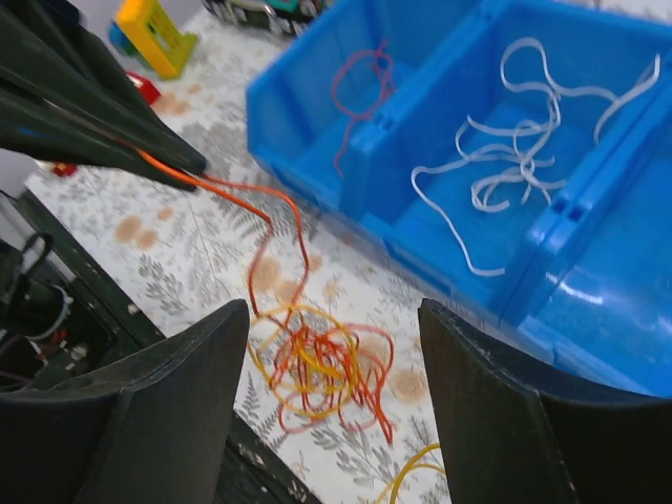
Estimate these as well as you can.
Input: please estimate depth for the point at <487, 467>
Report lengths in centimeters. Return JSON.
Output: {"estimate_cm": 8}
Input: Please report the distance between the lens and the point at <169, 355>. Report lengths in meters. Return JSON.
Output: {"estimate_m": 0.09}
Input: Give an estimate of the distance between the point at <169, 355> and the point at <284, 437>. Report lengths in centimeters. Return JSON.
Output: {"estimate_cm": 29}
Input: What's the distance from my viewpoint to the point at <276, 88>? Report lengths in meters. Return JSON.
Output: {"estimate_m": 0.41}
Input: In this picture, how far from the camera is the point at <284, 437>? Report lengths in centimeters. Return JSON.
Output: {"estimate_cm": 35}
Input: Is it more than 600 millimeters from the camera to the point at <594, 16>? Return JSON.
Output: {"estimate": false}
